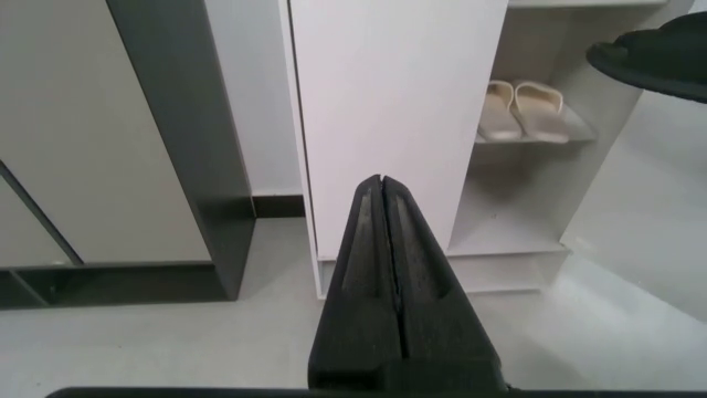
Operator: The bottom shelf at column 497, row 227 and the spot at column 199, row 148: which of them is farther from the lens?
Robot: the bottom shelf at column 497, row 227
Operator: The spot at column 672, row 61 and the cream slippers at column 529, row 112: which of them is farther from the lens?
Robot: the cream slippers at column 529, row 112
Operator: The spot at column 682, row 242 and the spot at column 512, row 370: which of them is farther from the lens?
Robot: the spot at column 512, row 370
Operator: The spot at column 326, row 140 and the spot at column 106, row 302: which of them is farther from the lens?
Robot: the spot at column 106, row 302
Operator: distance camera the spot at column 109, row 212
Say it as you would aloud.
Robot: fifty-six centimetres
